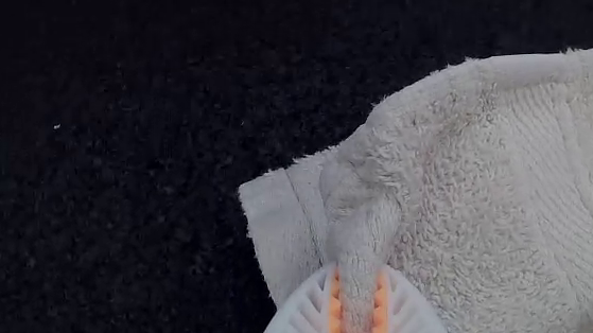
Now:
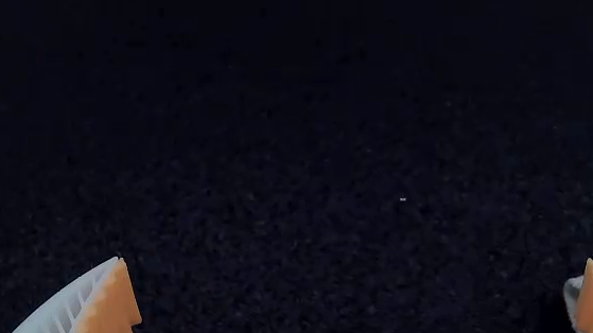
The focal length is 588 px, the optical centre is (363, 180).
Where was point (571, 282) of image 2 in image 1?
[237, 190]
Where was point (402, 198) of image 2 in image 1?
[56, 126]
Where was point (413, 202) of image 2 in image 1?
[66, 126]
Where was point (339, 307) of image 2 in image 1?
[5, 266]
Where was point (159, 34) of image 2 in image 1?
out of view
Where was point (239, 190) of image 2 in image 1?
out of view
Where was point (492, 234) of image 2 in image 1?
[152, 142]
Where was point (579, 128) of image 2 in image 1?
out of view
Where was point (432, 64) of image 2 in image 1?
out of view
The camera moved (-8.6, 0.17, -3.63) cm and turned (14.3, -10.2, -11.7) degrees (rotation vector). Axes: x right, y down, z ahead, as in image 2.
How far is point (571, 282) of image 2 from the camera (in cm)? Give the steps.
Same point in image 1: (237, 190)
Lens distortion: too large to triangulate
Depth ~ 19.7 cm
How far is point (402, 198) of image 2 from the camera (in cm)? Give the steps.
Same point in image 1: (56, 126)
Lens distortion: too large to triangulate
Depth ~ 22.6 cm
